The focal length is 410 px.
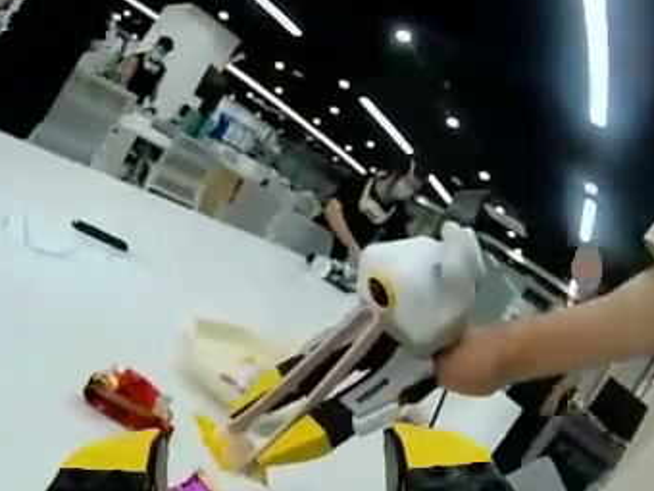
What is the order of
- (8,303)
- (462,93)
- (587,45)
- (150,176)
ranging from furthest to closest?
(462,93), (150,176), (587,45), (8,303)

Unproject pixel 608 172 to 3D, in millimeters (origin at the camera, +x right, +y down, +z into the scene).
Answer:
(2941, -721, 3426)

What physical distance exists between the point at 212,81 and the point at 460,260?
13.586 feet

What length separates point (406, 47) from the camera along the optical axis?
3814 millimetres

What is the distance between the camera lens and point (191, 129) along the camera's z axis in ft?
12.550

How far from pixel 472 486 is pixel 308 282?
1.352m

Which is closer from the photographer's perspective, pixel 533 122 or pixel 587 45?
pixel 587 45

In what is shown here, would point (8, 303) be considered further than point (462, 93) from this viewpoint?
No

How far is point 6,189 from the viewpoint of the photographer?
56.2 centimetres

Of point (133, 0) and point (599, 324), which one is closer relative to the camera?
point (599, 324)

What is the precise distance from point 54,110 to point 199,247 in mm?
1143

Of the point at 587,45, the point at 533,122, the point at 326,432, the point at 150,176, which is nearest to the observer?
the point at 326,432

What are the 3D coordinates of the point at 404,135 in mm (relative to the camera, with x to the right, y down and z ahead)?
(1049, -1426, 5183)

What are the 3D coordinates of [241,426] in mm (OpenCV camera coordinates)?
(-58, 129, 266)

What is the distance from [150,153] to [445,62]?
2934 mm

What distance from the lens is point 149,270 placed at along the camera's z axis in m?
0.679

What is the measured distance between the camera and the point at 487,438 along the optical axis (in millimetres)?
941

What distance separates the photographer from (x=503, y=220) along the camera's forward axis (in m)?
5.173

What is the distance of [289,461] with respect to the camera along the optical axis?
0.765ft

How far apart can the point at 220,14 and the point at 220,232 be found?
4.897m

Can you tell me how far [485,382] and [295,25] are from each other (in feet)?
15.126

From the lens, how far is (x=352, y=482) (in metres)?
0.463

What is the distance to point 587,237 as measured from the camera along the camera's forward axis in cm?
420.2
